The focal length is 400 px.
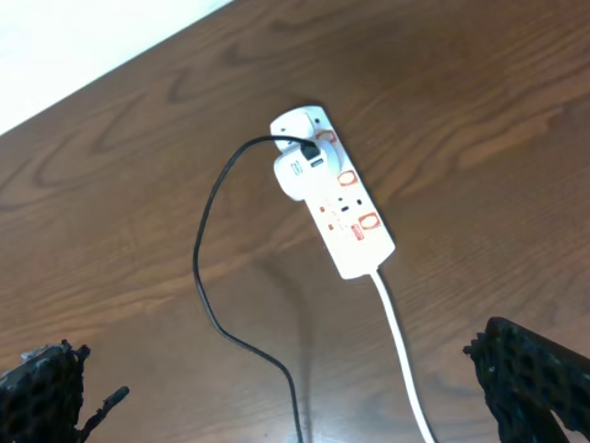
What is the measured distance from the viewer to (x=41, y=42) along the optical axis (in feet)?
1.581

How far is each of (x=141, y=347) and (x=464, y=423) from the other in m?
0.366

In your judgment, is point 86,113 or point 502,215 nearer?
point 502,215

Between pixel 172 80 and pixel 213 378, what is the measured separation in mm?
398

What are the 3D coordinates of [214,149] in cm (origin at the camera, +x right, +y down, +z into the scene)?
(-10.6, -9.4, 51.4)

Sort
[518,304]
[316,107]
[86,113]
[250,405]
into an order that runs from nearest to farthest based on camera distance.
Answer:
[518,304]
[250,405]
[316,107]
[86,113]

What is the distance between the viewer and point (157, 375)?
0.471m

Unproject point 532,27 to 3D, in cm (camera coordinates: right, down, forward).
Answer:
(27.1, -22.2, 47.4)

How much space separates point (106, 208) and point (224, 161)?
17.8 cm

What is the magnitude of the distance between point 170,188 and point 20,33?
26.1cm

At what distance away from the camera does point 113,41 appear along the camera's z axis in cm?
52.9

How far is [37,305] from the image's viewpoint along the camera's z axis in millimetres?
520

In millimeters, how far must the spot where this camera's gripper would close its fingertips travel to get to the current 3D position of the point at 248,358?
383

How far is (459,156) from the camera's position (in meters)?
0.458

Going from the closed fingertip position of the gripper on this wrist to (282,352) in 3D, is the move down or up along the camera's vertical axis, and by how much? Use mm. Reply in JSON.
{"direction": "down", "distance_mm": 113}

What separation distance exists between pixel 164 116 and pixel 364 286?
13.72 inches

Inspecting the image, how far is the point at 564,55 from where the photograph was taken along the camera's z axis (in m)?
0.460

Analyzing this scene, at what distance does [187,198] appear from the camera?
0.508 m

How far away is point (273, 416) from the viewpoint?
438 mm

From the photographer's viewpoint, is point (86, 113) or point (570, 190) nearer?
point (570, 190)

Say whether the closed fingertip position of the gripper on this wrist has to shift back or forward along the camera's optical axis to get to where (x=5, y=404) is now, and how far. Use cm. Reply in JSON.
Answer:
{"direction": "back", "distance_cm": 2.9}

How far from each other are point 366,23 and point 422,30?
6.7cm

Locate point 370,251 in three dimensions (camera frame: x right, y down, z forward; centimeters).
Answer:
(7.9, 3.2, 43.3)

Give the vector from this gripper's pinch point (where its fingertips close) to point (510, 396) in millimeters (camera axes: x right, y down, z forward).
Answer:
(52, 2, -8)

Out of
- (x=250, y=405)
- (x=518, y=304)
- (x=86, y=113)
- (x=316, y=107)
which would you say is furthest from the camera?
(x=86, y=113)

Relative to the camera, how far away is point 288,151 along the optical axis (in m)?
0.462
